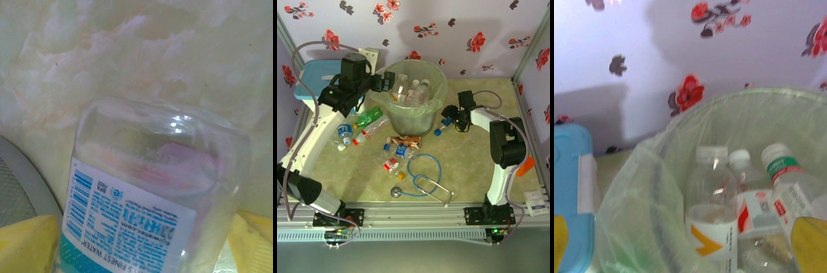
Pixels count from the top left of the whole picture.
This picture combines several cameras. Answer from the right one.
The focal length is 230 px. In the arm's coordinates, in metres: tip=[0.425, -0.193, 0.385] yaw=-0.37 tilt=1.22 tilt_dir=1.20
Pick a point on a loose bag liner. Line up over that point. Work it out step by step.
Loose bag liner: at (635, 194)
Going straight down, the gripper lands at: (678, 266)
Offset right in the picture ~ -0.036 m
Offset up in the picture ~ 0.051 m
Picture right, in the arm's axes = (cos(yaw), sin(yaw)) = (cos(-0.37), sin(-0.37)) = (0.932, -0.362)
Picture up, in the arm's axes = (-sin(yaw), cos(yaw)) = (0.362, 0.932)
Move = offset right * picture right + offset up * picture up = -0.036 * (0.932, -0.362) + 0.051 * (0.362, 0.932) = (-0.015, 0.061) m
Goal = tip + move = (0.425, -0.193) + (-0.015, 0.061) = (0.410, -0.132) m
Distance to move = sqrt((-0.015)**2 + 0.061**2) = 0.063 m
Lined up already (within 0.02 m)? 0.063 >= 0.02, so no
